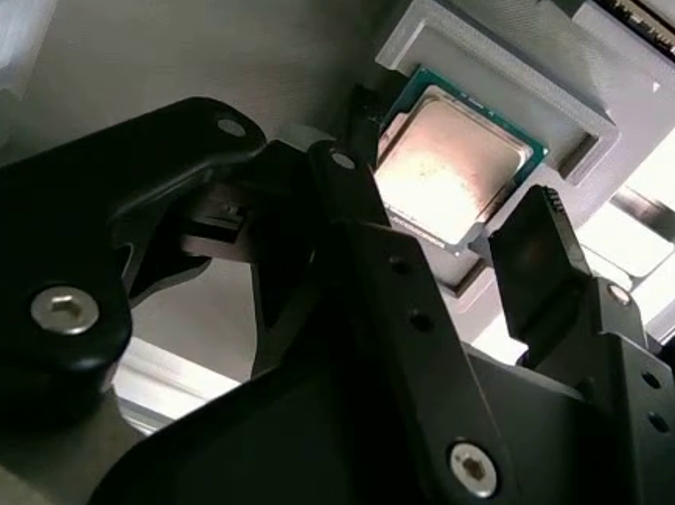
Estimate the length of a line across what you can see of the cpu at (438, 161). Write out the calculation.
True size ≈ 3.6 cm
Endpoints: (381, 123), (503, 204)
Size in the image = √((503 − 381)² + (204 − 123)²) = 146 px
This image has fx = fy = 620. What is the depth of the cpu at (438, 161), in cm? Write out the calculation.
Distance = focal length × true size / size in the image = 620 × 3.6 / 146 = 15.3 cm
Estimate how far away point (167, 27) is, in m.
0.143
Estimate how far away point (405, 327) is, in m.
0.077
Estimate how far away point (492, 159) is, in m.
0.146
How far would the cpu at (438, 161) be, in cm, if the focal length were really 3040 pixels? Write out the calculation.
Distance = focal length × true size / size in the image = 3040 × 3.6 / 146 = 75.0 cm
